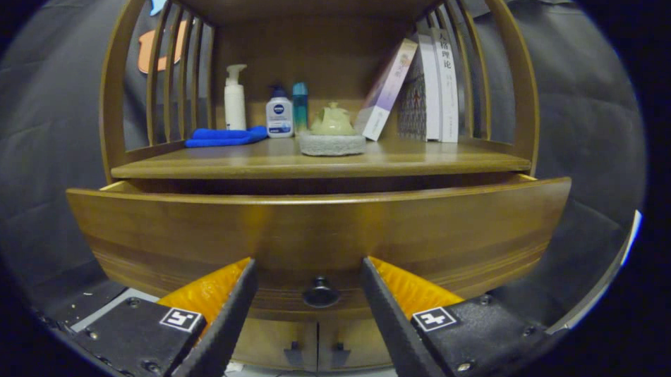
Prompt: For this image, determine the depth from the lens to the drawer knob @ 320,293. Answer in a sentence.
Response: Along the camera's viewing axis, the drawer knob @ 320,293 is 0.14 m out.

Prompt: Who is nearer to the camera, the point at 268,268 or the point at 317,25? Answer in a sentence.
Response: In this photo, of the point at 268,268 and the point at 317,25, the one closer to the camera is the point at 268,268.

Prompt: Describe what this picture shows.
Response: A gripper with two orange-lined jaws is in front of a partly open wooden drawer, below a shelf holding bottles, a blue cloth, a small teapot-like object and some books.

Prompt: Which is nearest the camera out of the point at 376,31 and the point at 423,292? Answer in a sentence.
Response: When the point at 376,31 and the point at 423,292 are compared by distance to the camera, the closer is the point at 423,292.

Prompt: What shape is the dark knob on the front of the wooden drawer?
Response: The drawer's knob is round.

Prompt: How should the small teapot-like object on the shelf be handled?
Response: Grip it gently around its body and keep it upright, as it may be fragile.

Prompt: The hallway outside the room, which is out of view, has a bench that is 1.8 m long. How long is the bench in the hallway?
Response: The bench in the hallway is 1.8 m long.

